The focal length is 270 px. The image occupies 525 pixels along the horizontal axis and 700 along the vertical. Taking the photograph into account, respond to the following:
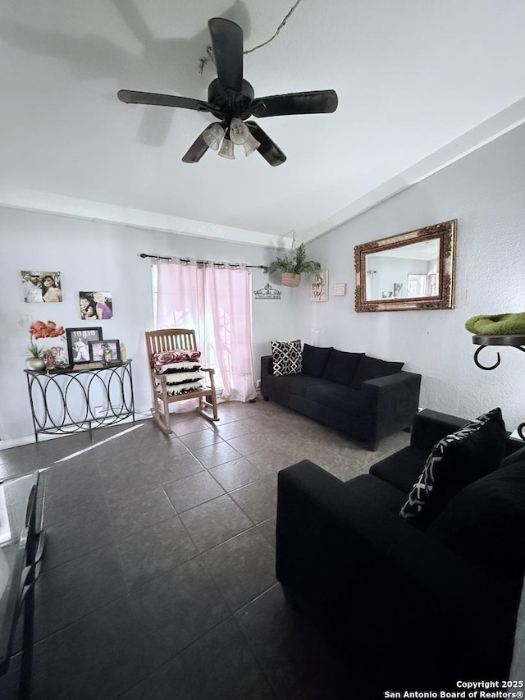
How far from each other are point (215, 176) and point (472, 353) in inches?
112

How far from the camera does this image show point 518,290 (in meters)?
2.12

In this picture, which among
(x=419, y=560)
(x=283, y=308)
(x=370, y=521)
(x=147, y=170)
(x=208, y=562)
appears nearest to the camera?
(x=419, y=560)

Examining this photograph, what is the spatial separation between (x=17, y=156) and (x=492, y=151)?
3708 mm

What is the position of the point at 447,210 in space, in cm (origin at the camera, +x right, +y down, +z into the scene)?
(171, -129, 249)

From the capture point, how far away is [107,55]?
141cm

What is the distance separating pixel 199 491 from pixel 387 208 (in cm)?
333

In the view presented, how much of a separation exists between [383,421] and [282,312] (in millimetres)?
2374

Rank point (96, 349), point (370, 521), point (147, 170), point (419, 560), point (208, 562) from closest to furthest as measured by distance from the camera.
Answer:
point (419, 560)
point (370, 521)
point (208, 562)
point (147, 170)
point (96, 349)

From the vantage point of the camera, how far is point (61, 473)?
215 cm

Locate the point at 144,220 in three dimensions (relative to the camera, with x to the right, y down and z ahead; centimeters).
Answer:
(-131, -145, 300)

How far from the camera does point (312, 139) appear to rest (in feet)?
6.99

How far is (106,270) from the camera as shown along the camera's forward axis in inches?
116

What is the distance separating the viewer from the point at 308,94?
1.33m

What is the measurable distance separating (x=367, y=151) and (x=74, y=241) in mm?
2940

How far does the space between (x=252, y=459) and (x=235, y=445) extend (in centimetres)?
32

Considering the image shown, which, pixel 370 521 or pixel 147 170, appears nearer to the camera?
pixel 370 521

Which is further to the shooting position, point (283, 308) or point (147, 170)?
point (283, 308)

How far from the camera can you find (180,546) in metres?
1.48

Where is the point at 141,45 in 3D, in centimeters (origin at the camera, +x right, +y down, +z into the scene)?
(-62, -155, 138)

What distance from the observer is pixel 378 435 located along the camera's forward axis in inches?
95.7

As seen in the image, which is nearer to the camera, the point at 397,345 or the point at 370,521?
the point at 370,521

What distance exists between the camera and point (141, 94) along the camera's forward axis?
130 cm
